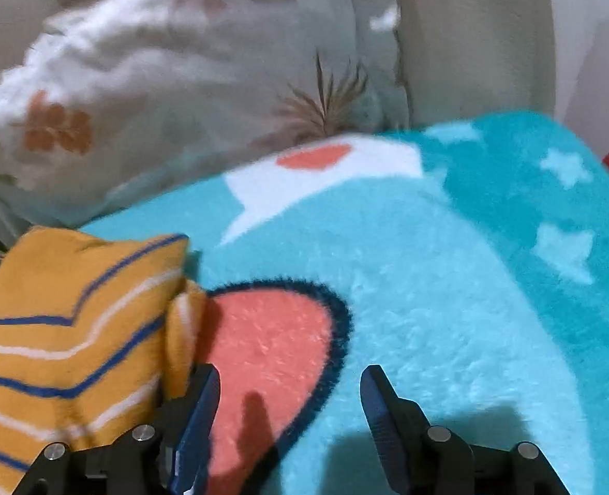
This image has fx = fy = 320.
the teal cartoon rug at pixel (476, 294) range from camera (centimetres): 14.1
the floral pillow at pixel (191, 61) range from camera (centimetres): 19.3
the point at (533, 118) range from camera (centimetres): 25.3
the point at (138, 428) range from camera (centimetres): 6.7
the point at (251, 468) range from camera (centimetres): 11.5
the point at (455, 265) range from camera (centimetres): 15.4
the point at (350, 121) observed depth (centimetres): 27.9
